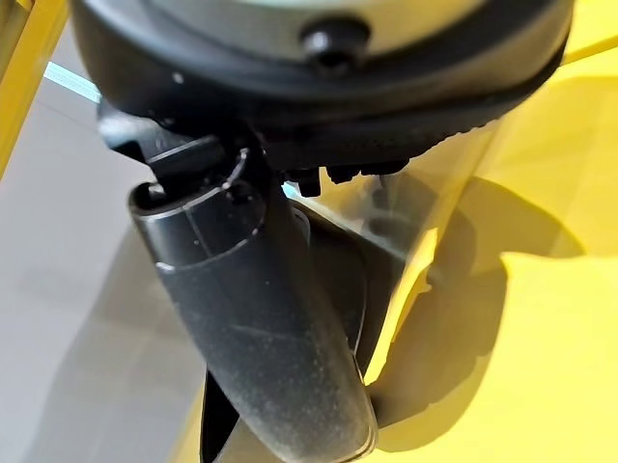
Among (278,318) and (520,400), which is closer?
(278,318)

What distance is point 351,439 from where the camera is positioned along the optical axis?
8.2cm

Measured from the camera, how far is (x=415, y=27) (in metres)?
0.041

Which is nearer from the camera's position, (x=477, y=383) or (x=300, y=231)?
(x=300, y=231)

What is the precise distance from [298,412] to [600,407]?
3.05 inches

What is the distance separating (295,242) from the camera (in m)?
0.062

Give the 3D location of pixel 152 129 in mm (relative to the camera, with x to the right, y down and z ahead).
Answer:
(-29, -20, 53)

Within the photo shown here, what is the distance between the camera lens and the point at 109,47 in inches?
1.69

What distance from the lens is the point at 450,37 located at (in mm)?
42

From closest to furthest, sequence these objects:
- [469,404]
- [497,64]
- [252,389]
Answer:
[497,64], [252,389], [469,404]

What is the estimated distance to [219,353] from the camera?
6.2 cm

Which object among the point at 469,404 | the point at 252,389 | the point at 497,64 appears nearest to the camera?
the point at 497,64

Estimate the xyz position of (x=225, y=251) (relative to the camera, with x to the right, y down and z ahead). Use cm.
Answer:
(-1.5, 0.2, 5.4)

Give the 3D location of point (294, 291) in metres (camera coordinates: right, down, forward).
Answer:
(-0.003, 0.011, 0.061)

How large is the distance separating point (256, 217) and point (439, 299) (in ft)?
0.279

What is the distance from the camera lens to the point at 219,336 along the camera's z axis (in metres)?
0.060

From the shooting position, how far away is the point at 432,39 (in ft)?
0.139

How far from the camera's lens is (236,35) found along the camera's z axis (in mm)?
40

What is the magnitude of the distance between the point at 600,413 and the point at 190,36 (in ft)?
0.395

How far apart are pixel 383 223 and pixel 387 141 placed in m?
0.079

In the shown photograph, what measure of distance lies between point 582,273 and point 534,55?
66 millimetres

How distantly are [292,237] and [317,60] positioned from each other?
0.032 m

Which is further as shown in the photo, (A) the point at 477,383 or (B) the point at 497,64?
(A) the point at 477,383
